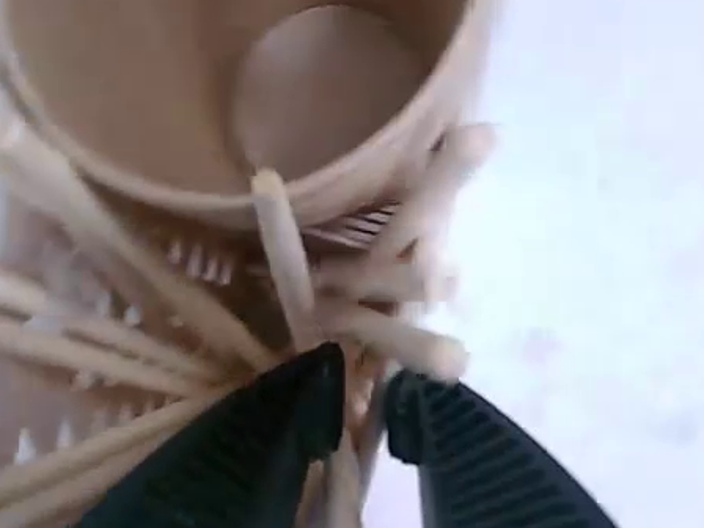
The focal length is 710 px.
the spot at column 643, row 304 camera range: 24.3 cm
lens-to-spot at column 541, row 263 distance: 24.6 cm
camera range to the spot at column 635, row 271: 24.4 cm
